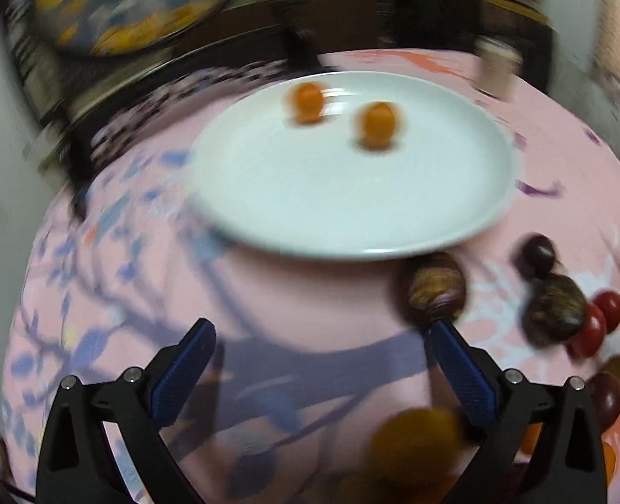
[request] I want to know how far the surface at <286, 146> is from the camera. Round it.
[reply] 21 centimetres.
[request] What is the depth value of the brown passion fruit seen at <435, 292>? Round it.
[reply] 11 centimetres.
[request] Estimate how far from the lens the surface at <396, 82> is. Round it.
[reply] 24 centimetres.
[request] Estimate the camera's range to the surface at <231, 203>. Round it.
[reply] 17 centimetres.
